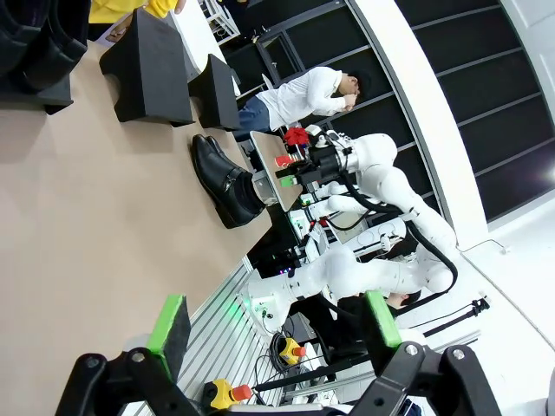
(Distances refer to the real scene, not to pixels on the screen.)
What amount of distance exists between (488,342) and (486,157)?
2579 mm

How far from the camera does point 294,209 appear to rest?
245.8cm

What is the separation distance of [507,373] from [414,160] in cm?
299.3

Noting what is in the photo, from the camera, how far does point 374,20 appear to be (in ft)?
11.312

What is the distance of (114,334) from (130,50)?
1.659 feet

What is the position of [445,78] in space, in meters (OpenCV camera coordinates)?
(2.181, -1.742, 3.416)

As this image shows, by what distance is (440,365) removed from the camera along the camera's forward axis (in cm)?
9.8

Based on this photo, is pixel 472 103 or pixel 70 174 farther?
pixel 472 103

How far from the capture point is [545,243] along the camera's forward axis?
2.669 meters

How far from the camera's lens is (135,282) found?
43.2 centimetres

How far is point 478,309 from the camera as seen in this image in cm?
62.1

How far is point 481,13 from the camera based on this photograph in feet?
9.943

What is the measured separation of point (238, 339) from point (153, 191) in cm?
54.6

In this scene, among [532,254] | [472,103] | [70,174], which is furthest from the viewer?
[472,103]

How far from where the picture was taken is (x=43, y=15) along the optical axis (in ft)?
0.662

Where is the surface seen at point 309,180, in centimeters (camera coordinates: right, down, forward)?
(8.5, -8.5, 82.7)

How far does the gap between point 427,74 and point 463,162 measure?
124.1 centimetres

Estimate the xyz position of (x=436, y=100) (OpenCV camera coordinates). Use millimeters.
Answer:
(2044, -1433, 3501)

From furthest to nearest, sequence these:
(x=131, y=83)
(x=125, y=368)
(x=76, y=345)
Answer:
1. (x=131, y=83)
2. (x=76, y=345)
3. (x=125, y=368)

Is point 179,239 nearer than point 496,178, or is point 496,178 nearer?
point 179,239

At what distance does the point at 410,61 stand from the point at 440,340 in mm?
3278

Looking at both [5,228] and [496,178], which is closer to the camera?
[5,228]

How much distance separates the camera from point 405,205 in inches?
33.10
